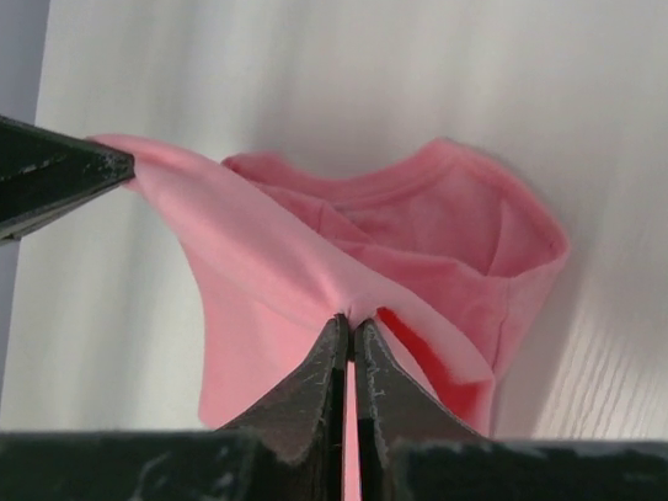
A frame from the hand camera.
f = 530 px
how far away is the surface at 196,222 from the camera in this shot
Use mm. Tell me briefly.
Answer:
The depth of the surface at 196,222 is 247mm.
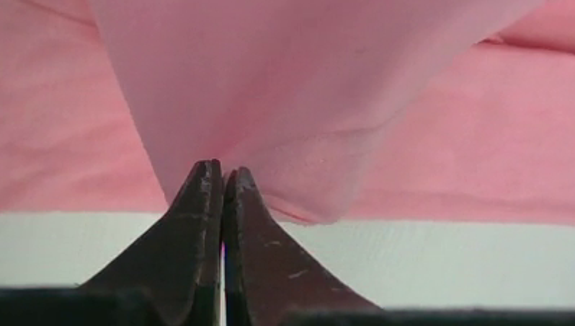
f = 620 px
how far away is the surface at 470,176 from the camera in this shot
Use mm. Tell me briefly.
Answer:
The depth of the surface at 470,176 is 359mm.
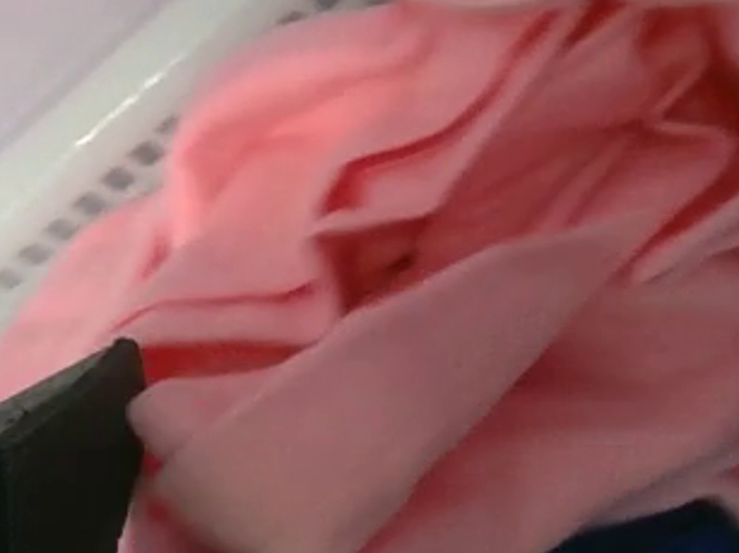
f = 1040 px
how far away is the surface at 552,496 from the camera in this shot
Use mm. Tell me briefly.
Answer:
The depth of the surface at 552,496 is 154mm.
